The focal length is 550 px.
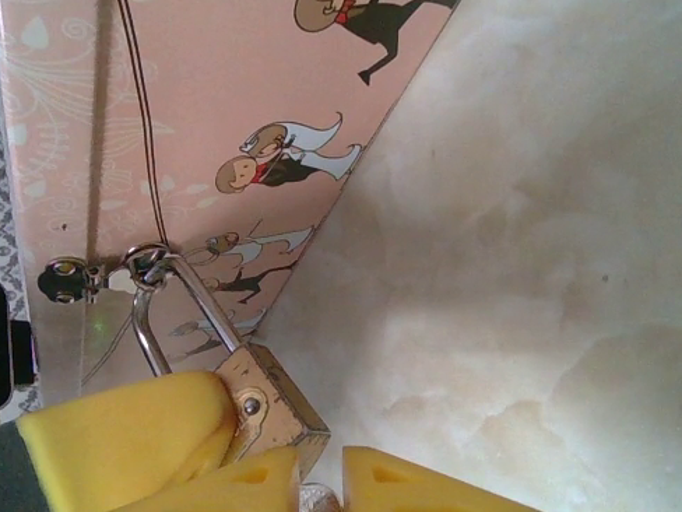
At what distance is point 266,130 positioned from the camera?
4.98 inches

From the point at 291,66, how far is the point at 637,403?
9.0 cm

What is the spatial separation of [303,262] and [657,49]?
0.414 feet

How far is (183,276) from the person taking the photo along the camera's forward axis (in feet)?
0.458

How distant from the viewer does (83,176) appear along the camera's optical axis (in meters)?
0.114

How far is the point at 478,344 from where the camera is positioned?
0.405 feet

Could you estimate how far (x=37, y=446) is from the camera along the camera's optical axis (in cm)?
9.8

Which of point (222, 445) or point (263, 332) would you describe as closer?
point (222, 445)

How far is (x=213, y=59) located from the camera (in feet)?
0.338

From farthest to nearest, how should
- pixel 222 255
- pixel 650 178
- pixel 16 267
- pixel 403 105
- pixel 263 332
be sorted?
pixel 16 267
pixel 263 332
pixel 222 255
pixel 403 105
pixel 650 178

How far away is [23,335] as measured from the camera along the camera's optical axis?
17.5 centimetres

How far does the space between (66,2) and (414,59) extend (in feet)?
0.243

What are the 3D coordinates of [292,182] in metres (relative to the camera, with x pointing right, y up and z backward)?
(-0.013, 0.020, -0.149)

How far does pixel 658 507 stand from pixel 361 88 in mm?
100

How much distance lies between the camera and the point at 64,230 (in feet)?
0.409

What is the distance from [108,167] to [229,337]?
45 mm

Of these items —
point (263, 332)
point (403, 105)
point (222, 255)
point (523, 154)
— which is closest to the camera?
point (523, 154)

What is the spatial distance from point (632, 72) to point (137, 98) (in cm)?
8.6

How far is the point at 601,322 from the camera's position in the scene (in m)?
0.097

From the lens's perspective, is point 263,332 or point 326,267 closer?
point 326,267

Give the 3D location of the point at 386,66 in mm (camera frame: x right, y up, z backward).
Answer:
(10, 43, -125)

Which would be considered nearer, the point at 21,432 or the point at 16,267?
the point at 21,432

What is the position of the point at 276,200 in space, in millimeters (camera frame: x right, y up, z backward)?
(-18, 15, -153)
